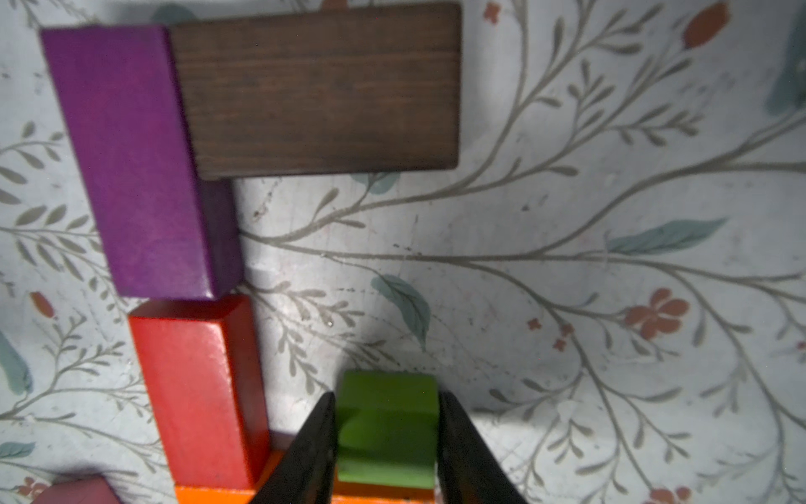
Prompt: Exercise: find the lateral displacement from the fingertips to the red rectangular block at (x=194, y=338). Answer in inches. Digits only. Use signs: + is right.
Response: -2.2

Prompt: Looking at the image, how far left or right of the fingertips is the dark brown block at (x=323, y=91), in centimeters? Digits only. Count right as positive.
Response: -1.5

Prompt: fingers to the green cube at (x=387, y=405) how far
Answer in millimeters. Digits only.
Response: 14

